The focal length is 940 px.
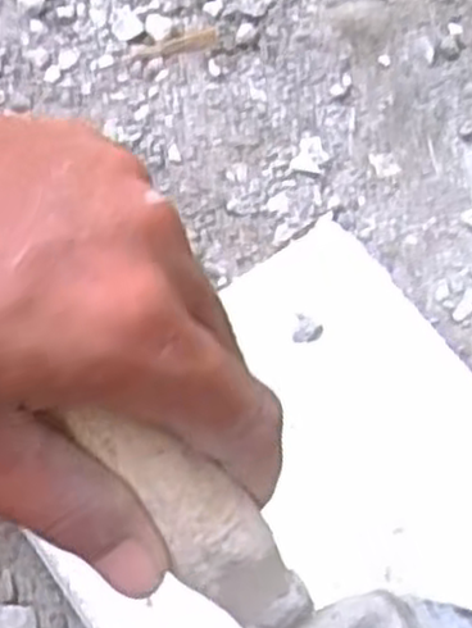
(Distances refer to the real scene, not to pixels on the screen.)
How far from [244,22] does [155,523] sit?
415 millimetres

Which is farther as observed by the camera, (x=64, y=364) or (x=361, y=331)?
(x=361, y=331)

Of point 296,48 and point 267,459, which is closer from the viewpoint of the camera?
point 267,459

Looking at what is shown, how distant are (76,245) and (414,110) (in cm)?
41.3

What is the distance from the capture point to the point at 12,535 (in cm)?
46.0

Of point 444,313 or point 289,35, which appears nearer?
point 444,313

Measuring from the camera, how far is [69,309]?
191 mm

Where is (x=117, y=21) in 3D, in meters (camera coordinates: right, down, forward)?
(-0.073, -0.180, 0.567)

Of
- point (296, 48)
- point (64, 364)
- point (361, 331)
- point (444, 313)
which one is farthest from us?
point (296, 48)

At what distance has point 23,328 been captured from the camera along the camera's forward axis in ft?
0.615

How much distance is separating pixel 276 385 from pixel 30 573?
153mm

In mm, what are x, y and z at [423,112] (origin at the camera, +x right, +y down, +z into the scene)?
(113, -122, 568)

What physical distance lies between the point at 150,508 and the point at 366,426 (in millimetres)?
210

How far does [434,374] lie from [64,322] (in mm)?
273

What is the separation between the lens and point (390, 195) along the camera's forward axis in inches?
21.53

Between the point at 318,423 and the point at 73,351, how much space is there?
24.3 cm

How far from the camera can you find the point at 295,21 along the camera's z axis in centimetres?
57.7

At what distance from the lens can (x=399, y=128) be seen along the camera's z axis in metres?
0.564

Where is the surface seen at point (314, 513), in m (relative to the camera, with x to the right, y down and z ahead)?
(0.033, 0.085, 0.410)

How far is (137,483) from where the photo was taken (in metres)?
0.228

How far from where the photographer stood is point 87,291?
0.192m

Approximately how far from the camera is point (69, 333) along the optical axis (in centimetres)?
19.0

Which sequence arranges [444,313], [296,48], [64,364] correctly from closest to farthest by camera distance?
[64,364]
[444,313]
[296,48]
